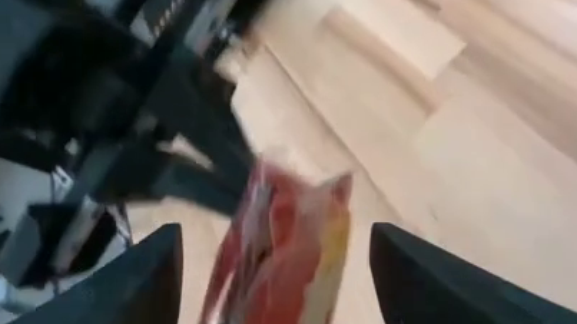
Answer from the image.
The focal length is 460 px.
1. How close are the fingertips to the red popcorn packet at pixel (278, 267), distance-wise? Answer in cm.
Right now, the red popcorn packet at pixel (278, 267) is 0.8 centimeters from the gripper tips.
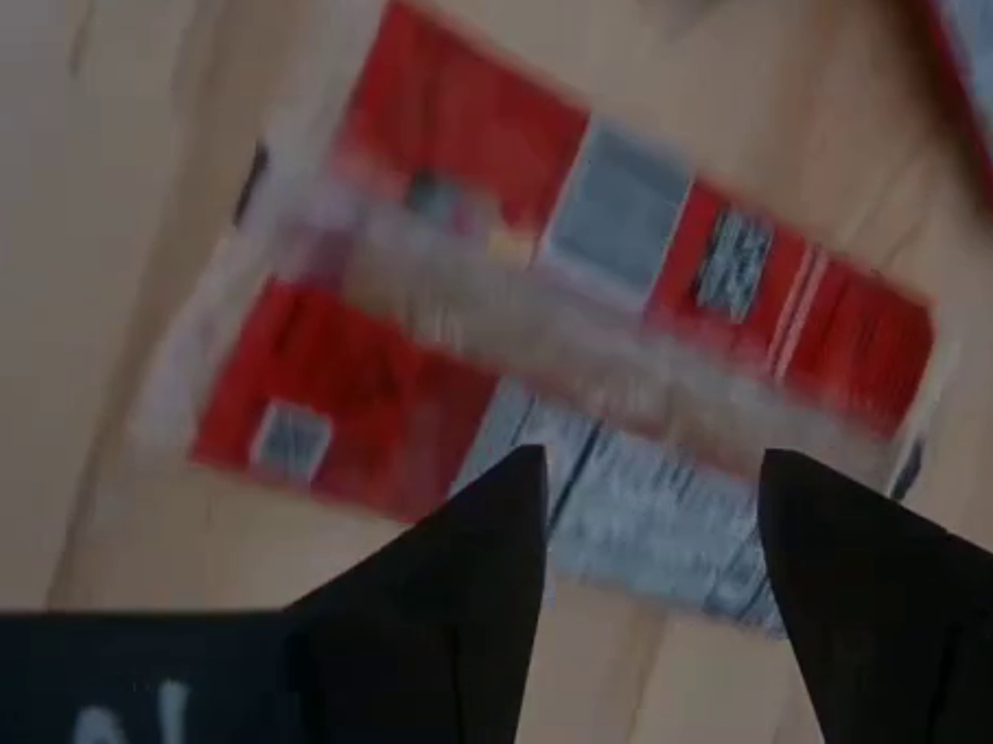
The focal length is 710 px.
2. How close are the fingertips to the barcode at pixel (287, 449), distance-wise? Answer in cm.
Right now, the barcode at pixel (287, 449) is 8.3 centimeters from the gripper tips.
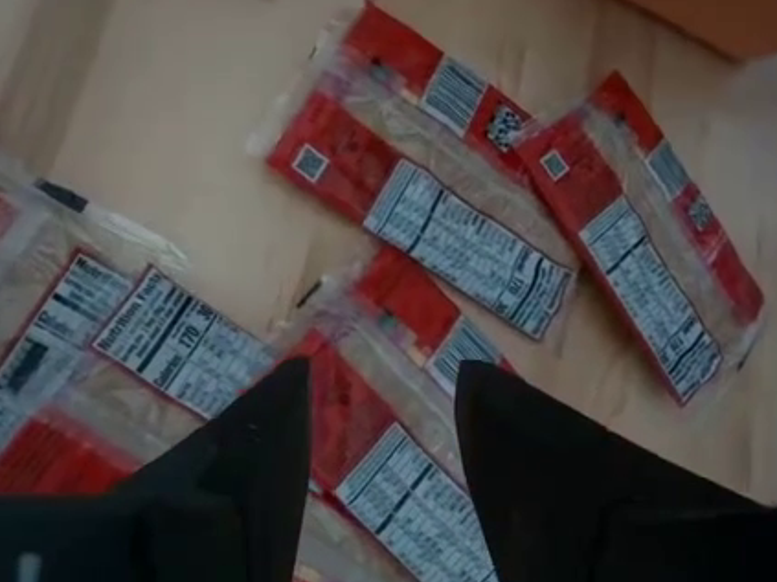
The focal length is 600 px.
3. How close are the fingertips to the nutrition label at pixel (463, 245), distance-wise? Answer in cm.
Right now, the nutrition label at pixel (463, 245) is 18.2 centimeters from the gripper tips.
